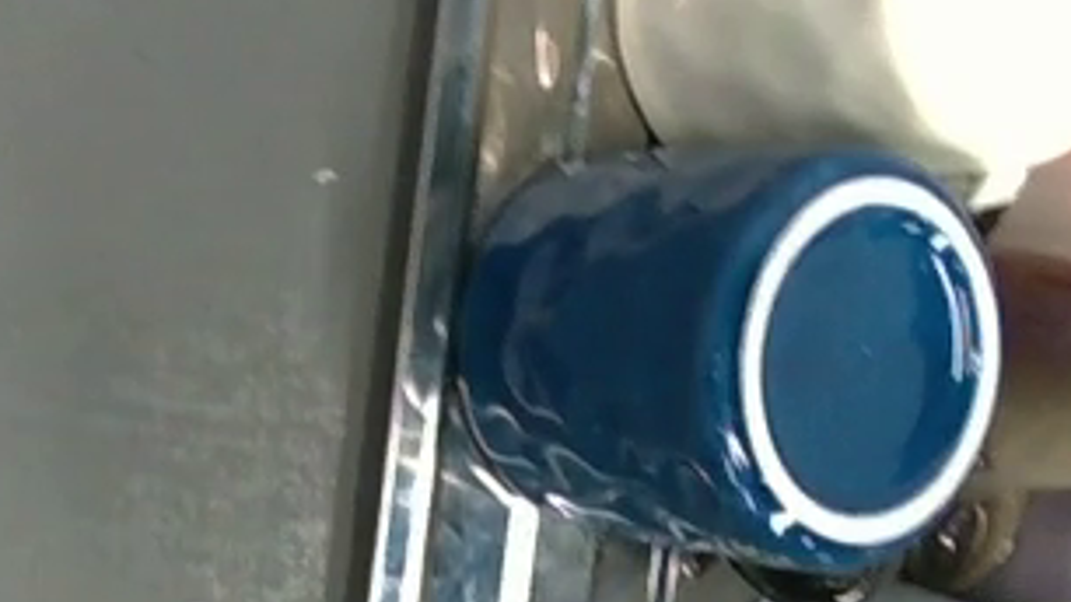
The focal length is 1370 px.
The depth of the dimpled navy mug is 10 inches.
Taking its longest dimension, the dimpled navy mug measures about 4 inches.
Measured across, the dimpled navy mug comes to 3 inches.
